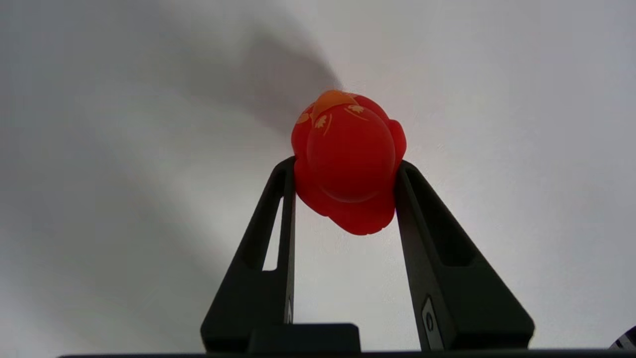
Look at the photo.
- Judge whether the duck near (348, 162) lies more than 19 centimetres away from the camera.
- no
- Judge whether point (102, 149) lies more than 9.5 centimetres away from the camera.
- yes
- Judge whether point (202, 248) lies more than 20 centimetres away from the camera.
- no
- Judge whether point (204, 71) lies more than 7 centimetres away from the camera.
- yes
